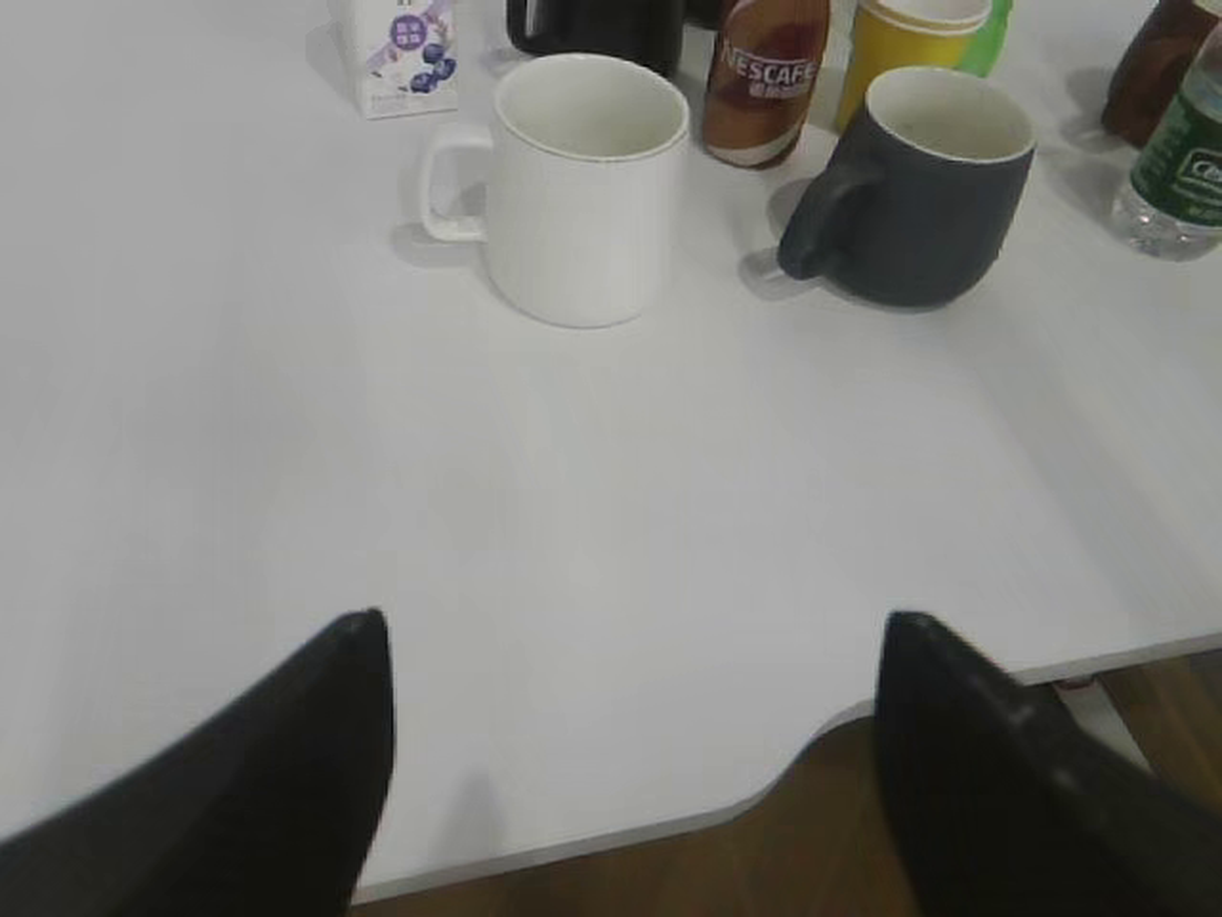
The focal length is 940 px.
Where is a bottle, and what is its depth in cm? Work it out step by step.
Position in the image: (770, 46)
Edges: (710, 67), (813, 90)
Apparent size = √((813 - 710)² + (90 - 67)²) = 106 px
Physical size ≈ 5.4 cm
Distance from the camera = focal length · physical size / apparent size = 940 · 5.4 / 106 = 47.9 cm
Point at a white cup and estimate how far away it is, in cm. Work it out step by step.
Position in the image: (587, 138)
Edges: (532, 313), (568, 54)
Apparent size = √((568 - 532)² + (313 - 54)²) = 261 px
Physical size ≈ 11.2 cm
Distance from the camera = focal length · physical size / apparent size = 940 · 11.2 / 261 = 40.3 cm
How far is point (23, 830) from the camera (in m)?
0.261
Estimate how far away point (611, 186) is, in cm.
36.8
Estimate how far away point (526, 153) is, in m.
0.367
